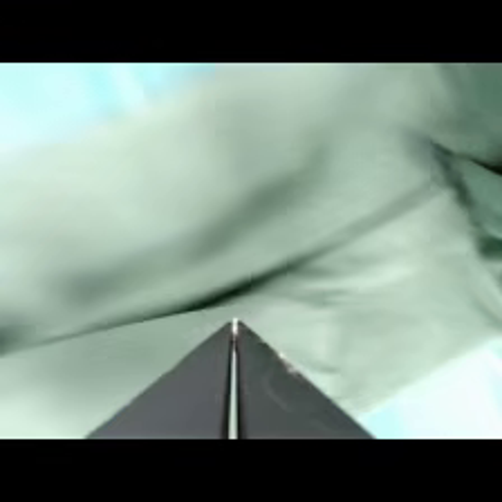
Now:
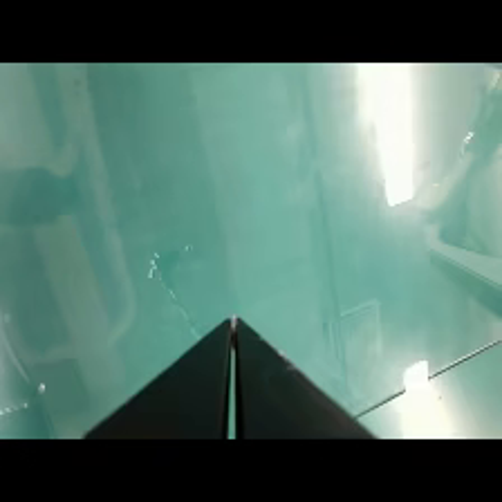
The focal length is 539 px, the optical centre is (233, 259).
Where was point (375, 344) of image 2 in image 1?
out of view
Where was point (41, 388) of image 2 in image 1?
out of view
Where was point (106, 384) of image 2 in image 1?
out of view
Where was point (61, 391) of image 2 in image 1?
out of view
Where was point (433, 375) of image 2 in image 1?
out of view
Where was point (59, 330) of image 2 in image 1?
out of view
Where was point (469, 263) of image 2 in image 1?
out of view
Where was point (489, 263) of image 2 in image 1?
out of view
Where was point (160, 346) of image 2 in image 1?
out of view
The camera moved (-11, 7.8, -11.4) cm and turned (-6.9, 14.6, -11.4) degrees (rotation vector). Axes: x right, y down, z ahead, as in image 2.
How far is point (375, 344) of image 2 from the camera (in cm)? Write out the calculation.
Same point in image 1: out of view, so can't triangulate
Depth ≈ 48.7 cm
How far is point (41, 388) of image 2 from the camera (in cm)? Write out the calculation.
Same point in image 1: out of view, so can't triangulate
Depth ≈ 36.4 cm
